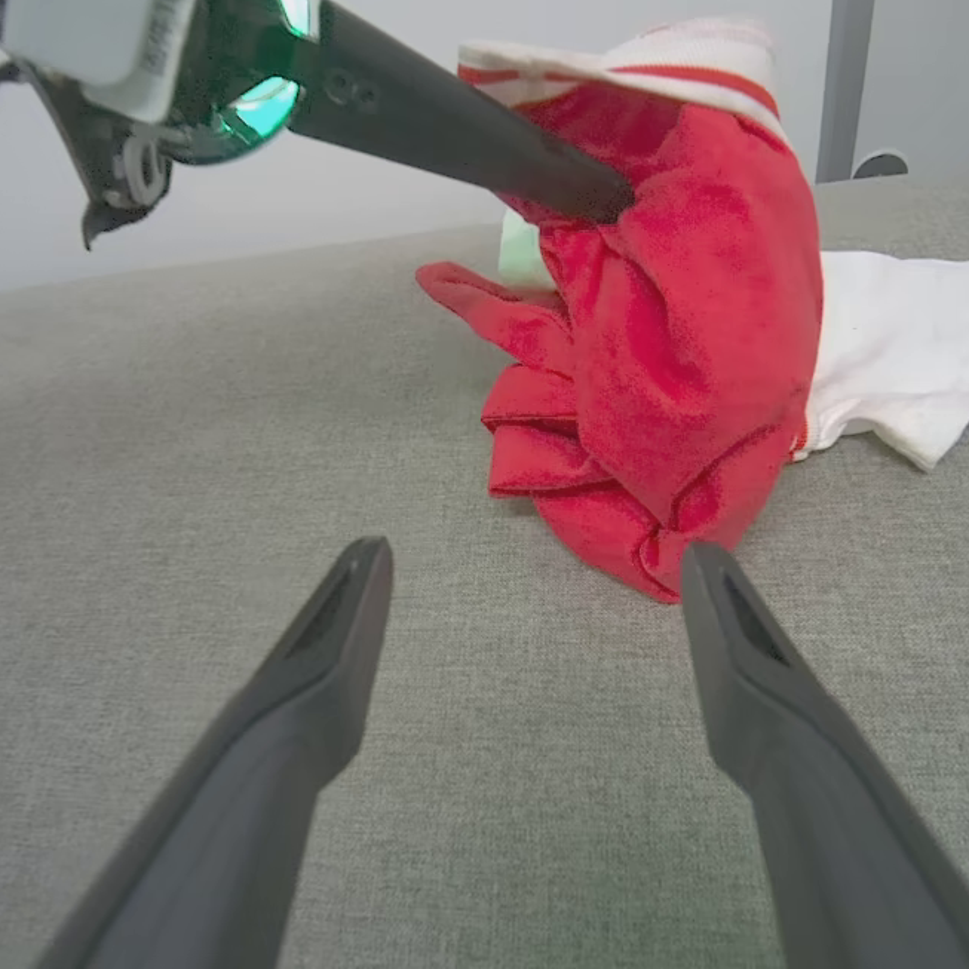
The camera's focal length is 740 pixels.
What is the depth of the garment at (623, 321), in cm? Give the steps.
Physical size ~ 14.6 cm
Endpoints: (596, 57), (653, 596)
Apparent size = sqrt((653 - 596)**2 + (596 - 57)**2) = 542 px
Depth = focal length * physical size / apparent size = 740 * 14.6 / 542 = 19.9 cm
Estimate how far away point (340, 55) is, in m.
0.149
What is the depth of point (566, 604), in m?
0.222
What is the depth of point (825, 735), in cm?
7.2
